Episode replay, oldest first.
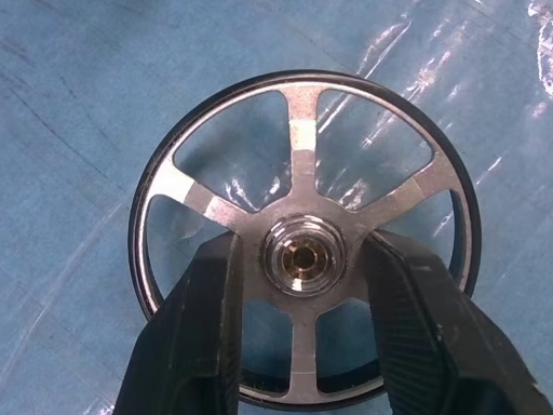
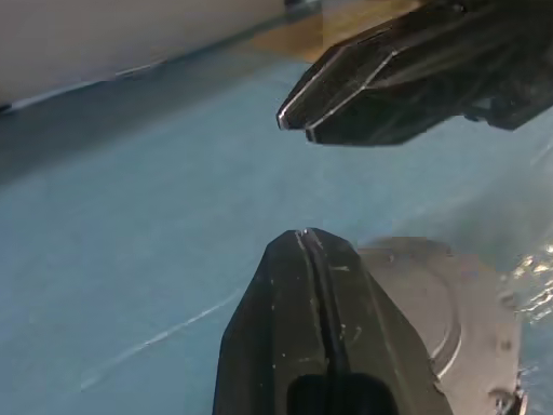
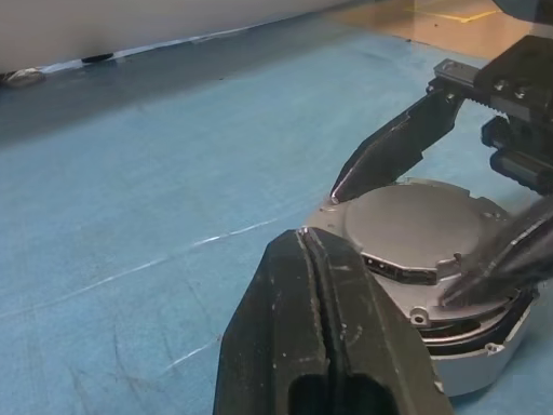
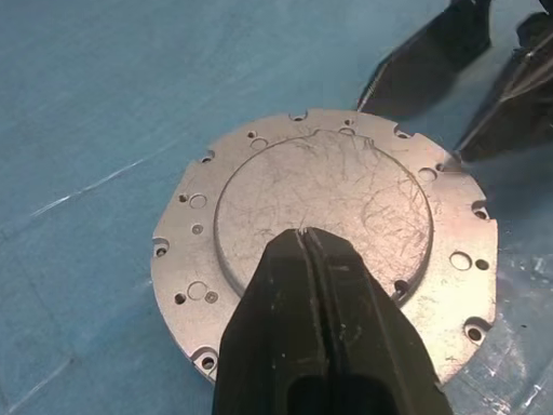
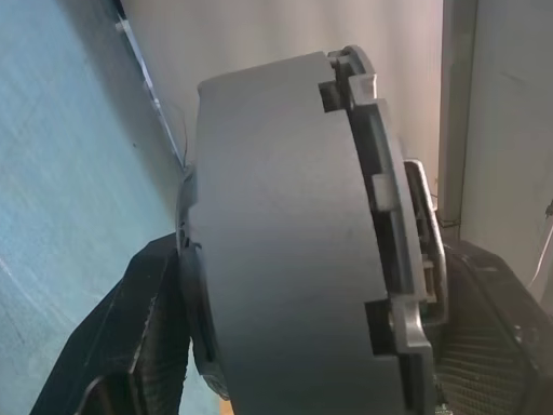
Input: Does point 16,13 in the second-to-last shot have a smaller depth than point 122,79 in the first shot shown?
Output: no
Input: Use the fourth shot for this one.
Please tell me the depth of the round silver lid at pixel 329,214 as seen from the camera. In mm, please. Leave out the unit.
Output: 113
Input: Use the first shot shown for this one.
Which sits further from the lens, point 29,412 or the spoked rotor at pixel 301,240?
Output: point 29,412
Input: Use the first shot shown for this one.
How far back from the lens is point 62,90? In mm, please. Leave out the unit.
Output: 130
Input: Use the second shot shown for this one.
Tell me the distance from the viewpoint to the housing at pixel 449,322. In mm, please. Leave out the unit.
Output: 121
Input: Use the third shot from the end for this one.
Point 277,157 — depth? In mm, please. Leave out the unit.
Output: 322
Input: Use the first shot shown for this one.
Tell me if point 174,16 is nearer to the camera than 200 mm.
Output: yes
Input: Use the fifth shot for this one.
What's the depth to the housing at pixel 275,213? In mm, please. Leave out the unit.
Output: 71
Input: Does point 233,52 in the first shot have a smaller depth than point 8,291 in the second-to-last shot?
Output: yes
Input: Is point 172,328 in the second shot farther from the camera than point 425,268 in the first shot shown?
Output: yes
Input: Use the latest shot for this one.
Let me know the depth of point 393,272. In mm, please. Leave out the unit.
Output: 70
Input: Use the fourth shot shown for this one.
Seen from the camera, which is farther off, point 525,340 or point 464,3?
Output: point 464,3
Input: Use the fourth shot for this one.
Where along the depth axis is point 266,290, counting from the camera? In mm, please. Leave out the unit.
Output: 72
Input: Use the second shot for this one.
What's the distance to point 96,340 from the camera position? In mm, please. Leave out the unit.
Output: 218
